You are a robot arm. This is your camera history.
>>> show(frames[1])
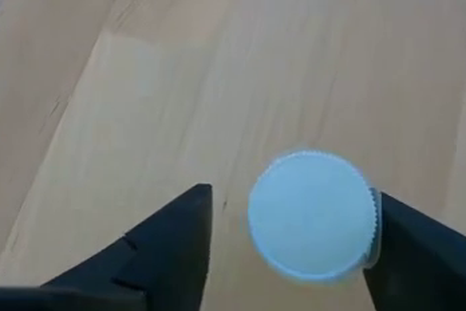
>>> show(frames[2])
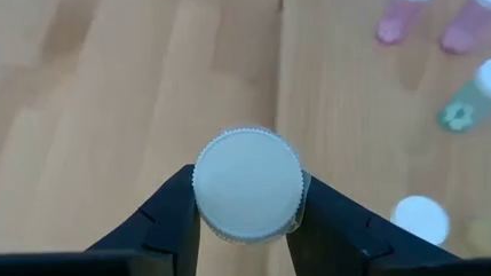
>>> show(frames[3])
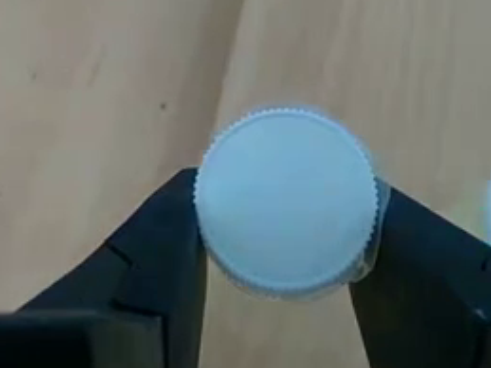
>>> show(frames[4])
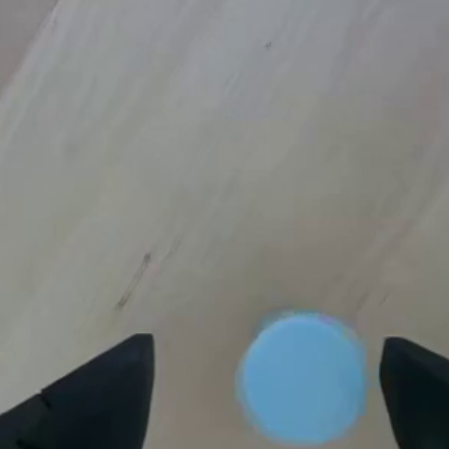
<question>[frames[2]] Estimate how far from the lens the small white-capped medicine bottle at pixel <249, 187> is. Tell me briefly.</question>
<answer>90 mm, roughly.</answer>
